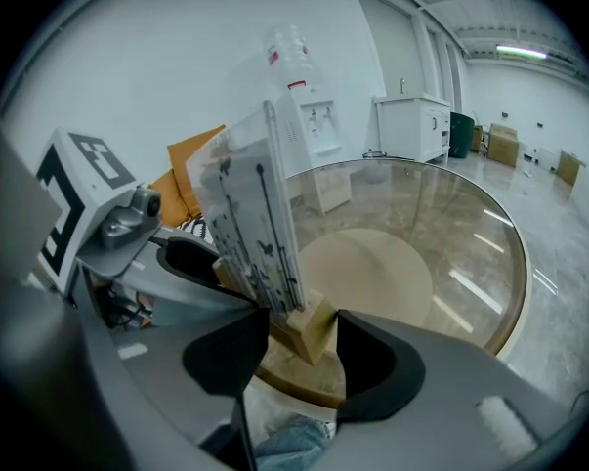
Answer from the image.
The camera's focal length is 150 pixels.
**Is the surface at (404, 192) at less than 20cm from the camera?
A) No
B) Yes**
A) No

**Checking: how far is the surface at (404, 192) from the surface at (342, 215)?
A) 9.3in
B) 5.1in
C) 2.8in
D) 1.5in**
A) 9.3in

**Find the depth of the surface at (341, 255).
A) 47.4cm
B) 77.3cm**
A) 47.4cm

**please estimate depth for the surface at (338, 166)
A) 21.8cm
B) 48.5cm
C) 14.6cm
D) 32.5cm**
B) 48.5cm

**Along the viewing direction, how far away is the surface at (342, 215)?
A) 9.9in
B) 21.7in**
B) 21.7in

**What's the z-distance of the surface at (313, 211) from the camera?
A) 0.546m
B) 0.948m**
A) 0.546m

